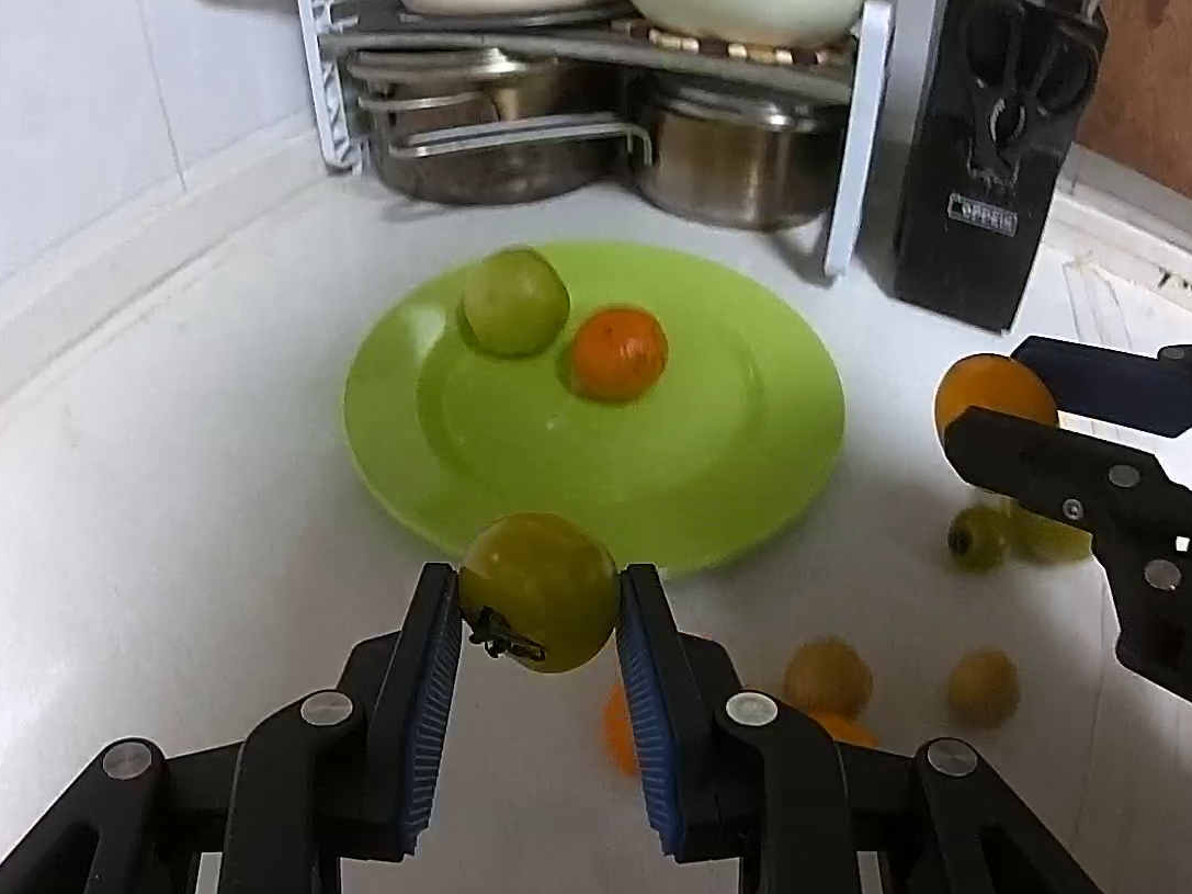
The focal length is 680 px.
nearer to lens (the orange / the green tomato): The green tomato
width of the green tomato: 2.9 centimetres
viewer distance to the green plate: 26.3 centimetres
